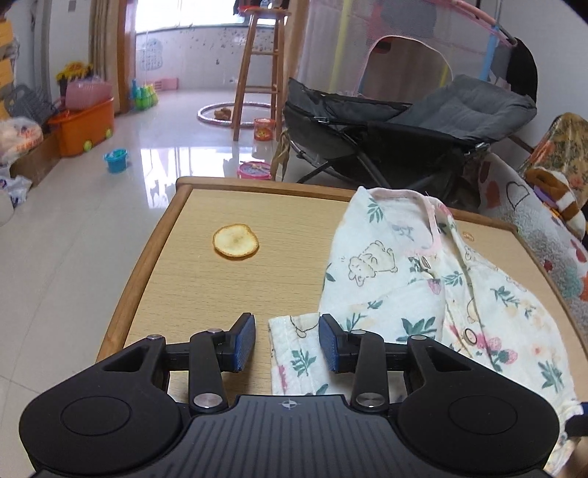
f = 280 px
- I want to know how far the spot at pixel x=240, y=137 is from the round yellow slice at x=235, y=242. Measure in millimeters. Roughly is fine.
- 1679 millimeters.
- Could you check which is nearer to the camera, the sleeve cuff at x=294, y=353 or the spot at pixel x=466, y=462?
- The spot at pixel x=466, y=462.
- distance camera the round yellow slice at x=235, y=242
Measure in millimeters. Roughly is fine.
- 234 millimeters.
